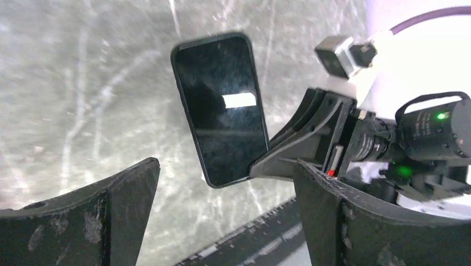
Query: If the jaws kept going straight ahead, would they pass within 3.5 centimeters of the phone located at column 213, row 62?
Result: yes
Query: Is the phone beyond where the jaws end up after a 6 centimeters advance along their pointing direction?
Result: yes
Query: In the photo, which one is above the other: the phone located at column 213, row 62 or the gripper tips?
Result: the phone located at column 213, row 62
